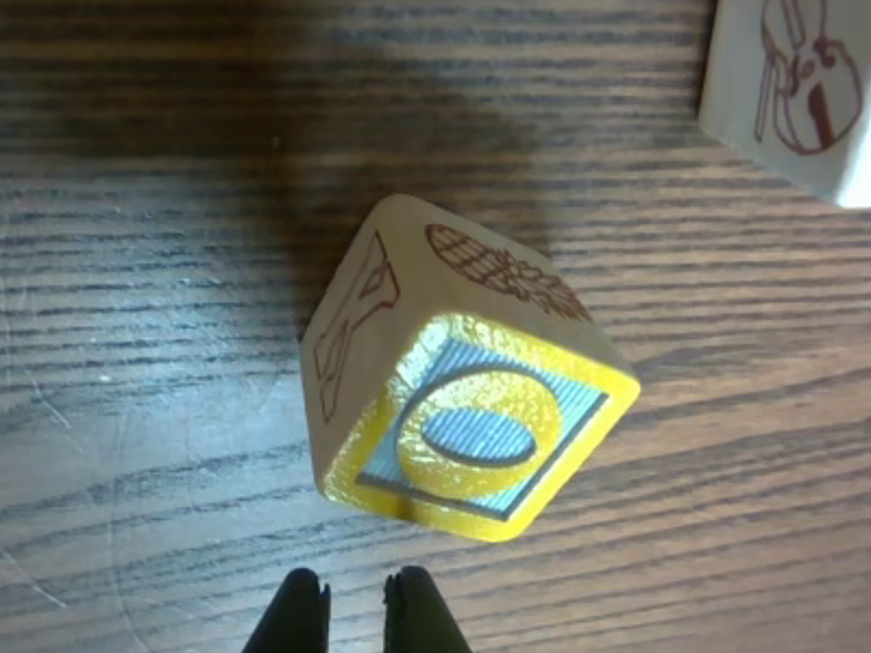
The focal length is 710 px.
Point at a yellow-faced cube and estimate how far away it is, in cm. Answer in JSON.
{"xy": [471, 386], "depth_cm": 7.8}
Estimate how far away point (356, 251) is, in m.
0.097
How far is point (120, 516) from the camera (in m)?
0.125
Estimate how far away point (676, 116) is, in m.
0.095
